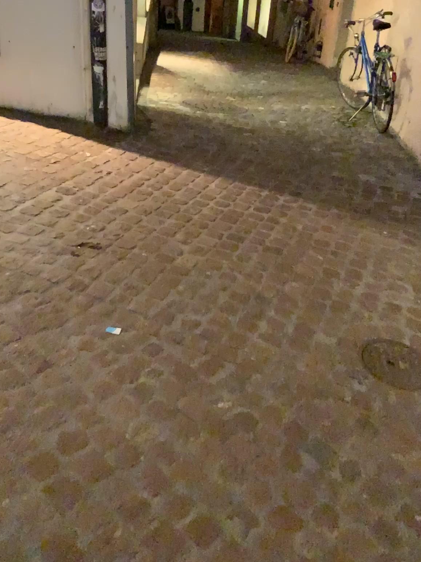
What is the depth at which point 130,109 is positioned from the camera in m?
4.44

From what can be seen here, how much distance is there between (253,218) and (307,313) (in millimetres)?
912

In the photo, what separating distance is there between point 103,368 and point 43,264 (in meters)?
0.75

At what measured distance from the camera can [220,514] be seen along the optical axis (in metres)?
1.56

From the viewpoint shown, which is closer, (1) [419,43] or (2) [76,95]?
(2) [76,95]

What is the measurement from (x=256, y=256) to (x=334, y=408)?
1.05 meters

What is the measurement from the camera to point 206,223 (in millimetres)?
3121

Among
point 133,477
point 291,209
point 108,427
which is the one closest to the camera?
point 133,477

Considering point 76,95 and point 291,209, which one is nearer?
point 291,209

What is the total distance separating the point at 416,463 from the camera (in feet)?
6.07

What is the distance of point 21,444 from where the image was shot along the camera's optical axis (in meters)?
1.65

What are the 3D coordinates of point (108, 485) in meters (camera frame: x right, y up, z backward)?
(-0.28, -0.55, -1.58)

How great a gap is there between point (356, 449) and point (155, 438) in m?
0.64

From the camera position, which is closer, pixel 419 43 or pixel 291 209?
pixel 291 209

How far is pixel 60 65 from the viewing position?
413 centimetres

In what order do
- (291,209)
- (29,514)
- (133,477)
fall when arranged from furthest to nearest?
(291,209)
(133,477)
(29,514)

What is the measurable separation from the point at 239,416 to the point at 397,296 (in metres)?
1.18

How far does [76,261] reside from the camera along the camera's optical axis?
8.54ft

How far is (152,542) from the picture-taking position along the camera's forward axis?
1.46m

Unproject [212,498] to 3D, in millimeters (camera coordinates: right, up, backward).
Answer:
(5, -596, -1603)

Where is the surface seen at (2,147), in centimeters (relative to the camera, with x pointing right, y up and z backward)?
(-133, 86, -366)

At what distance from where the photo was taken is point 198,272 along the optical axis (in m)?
2.67

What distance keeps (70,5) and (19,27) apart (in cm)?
41
